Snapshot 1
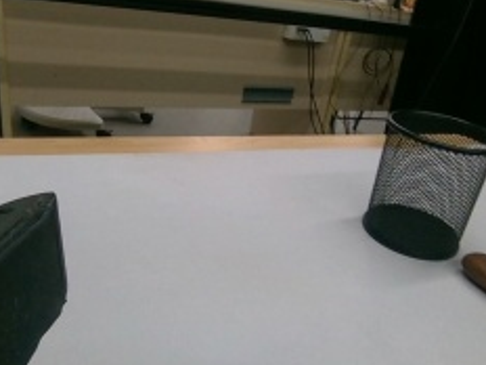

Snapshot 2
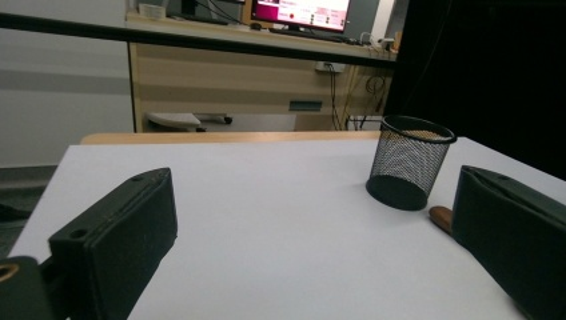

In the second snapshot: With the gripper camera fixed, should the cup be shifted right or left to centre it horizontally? left
